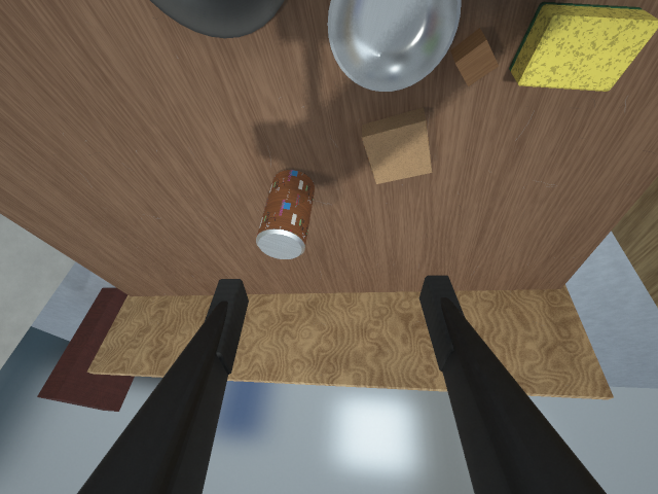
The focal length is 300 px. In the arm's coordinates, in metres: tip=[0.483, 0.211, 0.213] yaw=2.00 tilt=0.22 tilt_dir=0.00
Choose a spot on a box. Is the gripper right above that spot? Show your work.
Box: at (398, 146)
Spot straight below the gripper: (355, 31)
Gap right in the image ≈ 0.058 m
Gap up in the image ≈ -0.111 m
Image right, in the arm's axes = (cos(yaw), sin(yaw)) = (cos(2.00), sin(2.00)) = (-0.416, 0.909)
Image up, in the arm's axes = (-sin(yaw), cos(yaw)) = (-0.909, -0.416)
Move = gap right × image right + gap up × image up = 0.058 × (-0.416, 0.909) + (-0.111) × (-0.909, -0.416) = (0.077, 0.099) m
Target = tip + move = (0.483, 0.211) + (0.077, 0.099) = (0.560, 0.310) m
Length of the move = √(0.077² + 0.099²) = 0.125 m
Lined up (within 0.02 m)? 0.125 ≥ 0.02, so no
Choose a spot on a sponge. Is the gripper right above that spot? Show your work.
Sponge: at (581, 45)
Spot straight below the gripper: (355, 31)
Gap right in the image ≈ 0.196 m
Gap up in the image ≈ 0.000 m
Image right, in the arm's axes = (cos(yaw), sin(yaw)) = (cos(2.00), sin(2.00)) = (-0.416, 0.909)
Image up, in the arm's axes = (-sin(yaw), cos(yaw)) = (-0.909, -0.416)
Move = gap right × image right + gap up × image up = 0.196 × (-0.416, 0.909) + 0.000 × (-0.909, -0.416) = (-0.082, 0.178) m
Target = tip + move = (0.483, 0.211) + (-0.082, 0.178) = (0.401, 0.389) m
Length of the move = √((-0.082)² + 0.178²) = 0.196 m
Lined up (within 0.02 m)? 0.196 ≥ 0.02, so no
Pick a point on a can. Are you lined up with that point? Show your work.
Can: at (286, 215)
Spot straight below the gripper: (355, 31)
Gap right in the image ≈ -0.079 m
Gap up in the image ≈ -0.174 m
Image right, in the arm's axes = (cos(yaw), sin(yaw)) = (cos(2.00), sin(2.00)) = (-0.416, 0.909)
Image up, in the arm's axes = (-sin(yaw), cos(yaw)) = (-0.909, -0.416)
Move = gap right × image right + gap up × image up = -0.079 × (-0.416, 0.909) + (-0.174) × (-0.909, -0.416) = (0.191, 0.001) m
Target = tip + move = (0.483, 0.211) + (0.191, 0.001) = (0.674, 0.212) m
Length of the move = √(0.191² + 0.001²) = 0.191 m
Lined up (within 0.02 m)? 0.191 ≥ 0.02, so no
